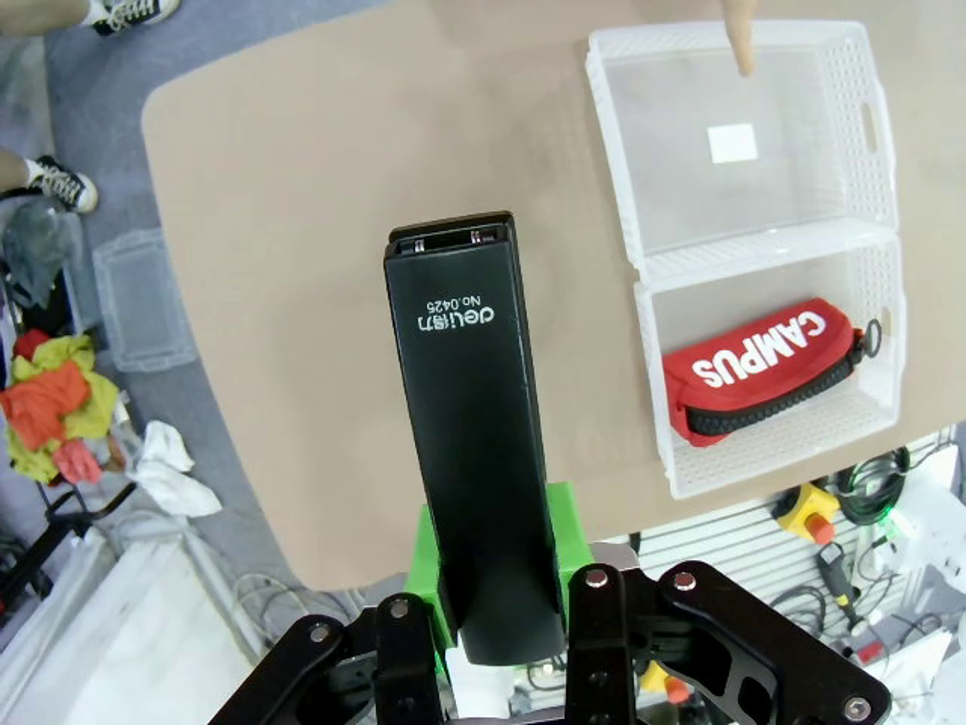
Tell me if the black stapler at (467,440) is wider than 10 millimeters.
yes

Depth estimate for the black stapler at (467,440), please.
11.6 centimeters

